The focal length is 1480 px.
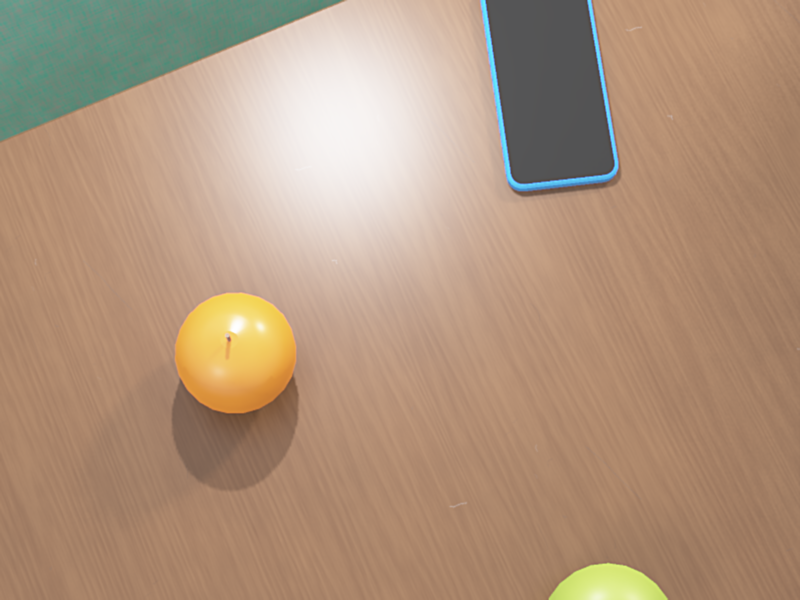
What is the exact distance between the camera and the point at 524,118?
933 millimetres

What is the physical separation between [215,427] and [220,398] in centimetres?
5.0

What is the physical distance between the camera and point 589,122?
93.2cm

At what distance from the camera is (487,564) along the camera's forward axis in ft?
2.847

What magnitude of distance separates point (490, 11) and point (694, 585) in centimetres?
38.0

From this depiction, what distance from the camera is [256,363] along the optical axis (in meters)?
0.839

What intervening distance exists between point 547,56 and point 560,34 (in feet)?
0.058

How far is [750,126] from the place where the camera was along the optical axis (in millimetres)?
940

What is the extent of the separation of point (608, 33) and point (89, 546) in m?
0.456

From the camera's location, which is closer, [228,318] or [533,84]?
[228,318]

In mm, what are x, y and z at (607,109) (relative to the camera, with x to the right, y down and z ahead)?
(131, -120, 935)

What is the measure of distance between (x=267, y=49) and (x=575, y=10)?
200 mm

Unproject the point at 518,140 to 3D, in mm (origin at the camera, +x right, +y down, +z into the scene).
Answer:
(74, -100, 929)

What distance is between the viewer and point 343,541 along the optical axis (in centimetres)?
87.2

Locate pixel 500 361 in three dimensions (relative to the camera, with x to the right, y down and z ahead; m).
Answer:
(0.061, 0.037, 0.900)

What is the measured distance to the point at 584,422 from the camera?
89.0 centimetres

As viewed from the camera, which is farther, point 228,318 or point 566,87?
point 566,87

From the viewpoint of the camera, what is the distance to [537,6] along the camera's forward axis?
3.130 ft

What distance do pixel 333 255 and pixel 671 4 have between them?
27.6 centimetres

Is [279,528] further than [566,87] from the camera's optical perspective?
No

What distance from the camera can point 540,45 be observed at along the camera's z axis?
3.106 ft
